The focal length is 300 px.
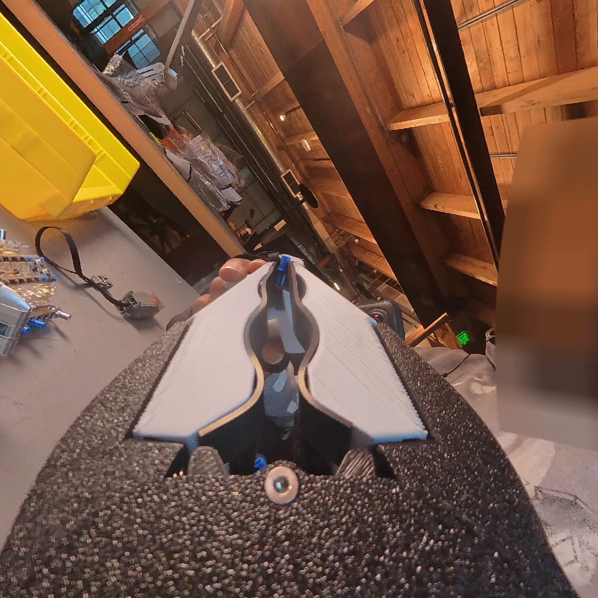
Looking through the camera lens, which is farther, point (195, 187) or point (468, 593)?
point (195, 187)

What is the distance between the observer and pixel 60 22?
27.62 inches

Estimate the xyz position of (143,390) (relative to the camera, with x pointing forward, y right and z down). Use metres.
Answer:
(0.072, -0.039, 0.023)

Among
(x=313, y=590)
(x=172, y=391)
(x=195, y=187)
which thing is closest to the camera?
(x=313, y=590)

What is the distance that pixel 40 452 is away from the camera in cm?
15.7

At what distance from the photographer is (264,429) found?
0.32 metres

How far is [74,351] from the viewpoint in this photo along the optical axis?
227mm

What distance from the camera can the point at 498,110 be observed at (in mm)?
2534

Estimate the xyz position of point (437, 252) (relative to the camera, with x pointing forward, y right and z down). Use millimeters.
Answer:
(4988, 2274, -781)

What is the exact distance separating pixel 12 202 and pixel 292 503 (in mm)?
368

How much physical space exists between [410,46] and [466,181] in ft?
5.39

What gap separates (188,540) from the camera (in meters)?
0.04

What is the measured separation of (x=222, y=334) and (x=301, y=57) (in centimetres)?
452.5

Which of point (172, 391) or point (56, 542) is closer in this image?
point (56, 542)

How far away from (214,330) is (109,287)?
302 millimetres

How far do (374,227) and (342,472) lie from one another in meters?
4.86

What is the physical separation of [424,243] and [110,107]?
4.99 meters

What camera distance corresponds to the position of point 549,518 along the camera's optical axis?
0.799 feet

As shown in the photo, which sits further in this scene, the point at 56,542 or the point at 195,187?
the point at 195,187

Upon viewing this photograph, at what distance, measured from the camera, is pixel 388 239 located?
477.6 centimetres

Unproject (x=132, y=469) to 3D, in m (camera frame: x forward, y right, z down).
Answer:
(0.057, -0.033, 0.033)

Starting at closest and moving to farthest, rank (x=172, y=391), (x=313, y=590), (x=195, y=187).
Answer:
1. (x=313, y=590)
2. (x=172, y=391)
3. (x=195, y=187)

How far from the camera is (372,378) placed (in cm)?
7.9
